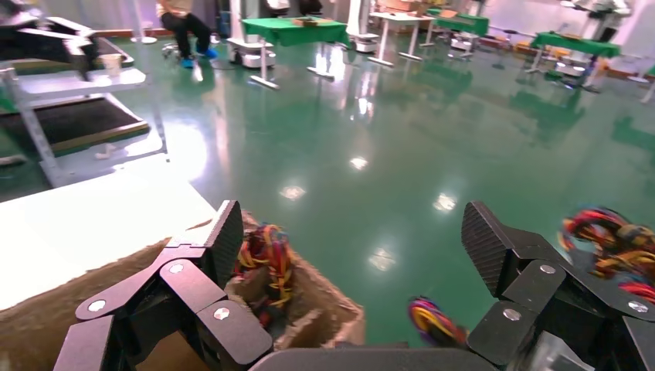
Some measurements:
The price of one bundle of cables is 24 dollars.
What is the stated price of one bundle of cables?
24 dollars
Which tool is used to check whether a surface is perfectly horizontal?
A spirit level
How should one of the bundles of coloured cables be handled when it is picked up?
Grasp the bundle gently around its middle and lift it slowly so that no strands snag.
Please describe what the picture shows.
A pair of black gripper jaws is seen above a cardboard box and bundles of multicoloured cables, in a large room with a glossy green floor, tables and a seated person in the background.
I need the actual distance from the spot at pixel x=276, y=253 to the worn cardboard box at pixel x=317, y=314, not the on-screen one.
8.7 cm.
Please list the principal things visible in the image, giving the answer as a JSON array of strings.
["black gripper jaws", "cardboard box", "bundles of multicoloured cables", "glossy green floor", "tables with green coverings", "white-framed cart", "seated person"]
